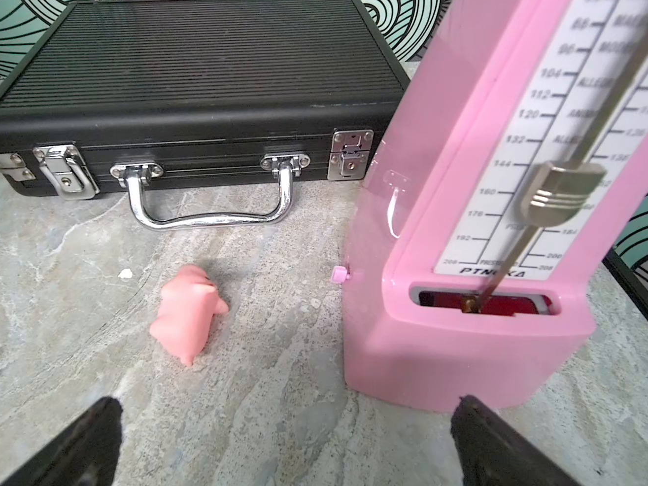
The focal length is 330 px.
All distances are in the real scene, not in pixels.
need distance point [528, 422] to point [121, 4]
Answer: 17.9 in
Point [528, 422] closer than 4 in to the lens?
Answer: no
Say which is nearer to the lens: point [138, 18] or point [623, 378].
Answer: point [623, 378]
